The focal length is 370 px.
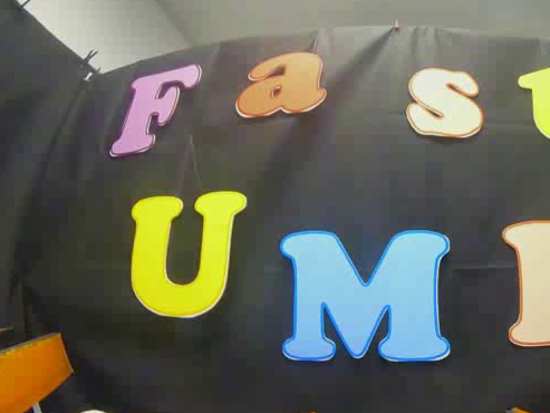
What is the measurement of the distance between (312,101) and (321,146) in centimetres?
14.5

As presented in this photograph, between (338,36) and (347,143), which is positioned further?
(338,36)

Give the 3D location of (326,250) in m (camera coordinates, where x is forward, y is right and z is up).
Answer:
(0.717, 0.104, -0.102)

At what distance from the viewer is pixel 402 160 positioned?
0.73 m

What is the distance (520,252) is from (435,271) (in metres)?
0.19

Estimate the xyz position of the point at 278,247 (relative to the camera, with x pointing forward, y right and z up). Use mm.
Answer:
(750, 6, -96)

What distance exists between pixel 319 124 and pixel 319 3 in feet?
2.12

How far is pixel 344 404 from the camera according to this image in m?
0.62

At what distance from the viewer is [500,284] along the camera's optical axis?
587 millimetres

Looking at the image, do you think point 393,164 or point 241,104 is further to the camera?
point 241,104

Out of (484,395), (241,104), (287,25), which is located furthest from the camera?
(287,25)

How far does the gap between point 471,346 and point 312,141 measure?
609 millimetres

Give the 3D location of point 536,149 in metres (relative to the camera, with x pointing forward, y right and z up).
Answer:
(0.646, 0.568, 0.178)

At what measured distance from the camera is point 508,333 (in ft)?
1.81

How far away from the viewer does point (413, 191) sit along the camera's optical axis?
0.70 m

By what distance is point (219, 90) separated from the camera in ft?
3.06

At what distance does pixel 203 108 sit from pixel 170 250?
1.362 ft

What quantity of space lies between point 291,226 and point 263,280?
5.57 inches

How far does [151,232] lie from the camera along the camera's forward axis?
858 mm

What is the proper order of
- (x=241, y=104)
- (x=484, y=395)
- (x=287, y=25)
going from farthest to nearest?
1. (x=287, y=25)
2. (x=241, y=104)
3. (x=484, y=395)

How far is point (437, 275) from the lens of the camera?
2.079 ft

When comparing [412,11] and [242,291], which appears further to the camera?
[412,11]

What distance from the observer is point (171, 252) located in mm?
824
